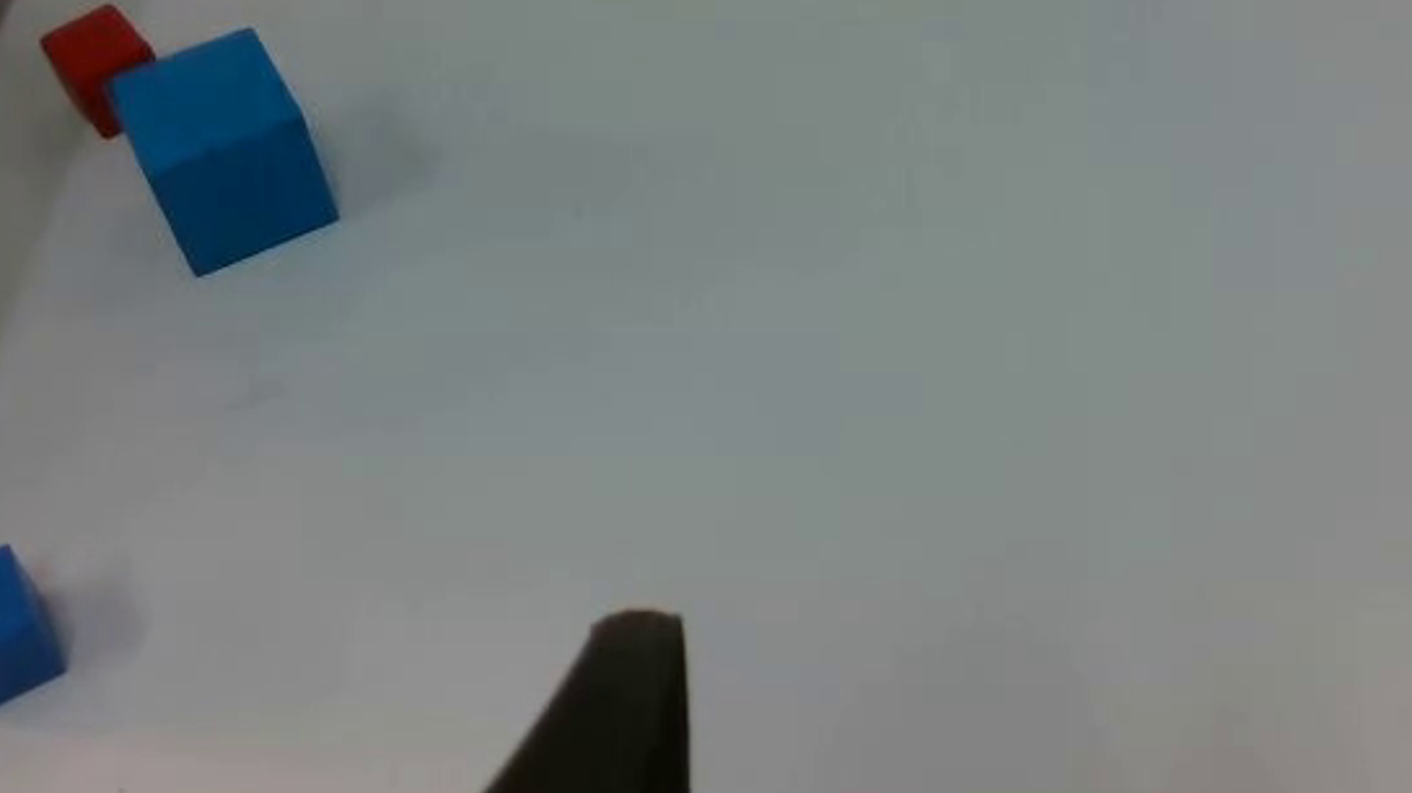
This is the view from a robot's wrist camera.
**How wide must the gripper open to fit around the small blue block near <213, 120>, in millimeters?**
48 mm

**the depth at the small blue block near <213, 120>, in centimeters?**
48.6 cm

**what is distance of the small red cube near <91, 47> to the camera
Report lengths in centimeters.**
54.3 cm

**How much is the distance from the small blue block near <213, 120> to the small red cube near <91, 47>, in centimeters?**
8.9 cm

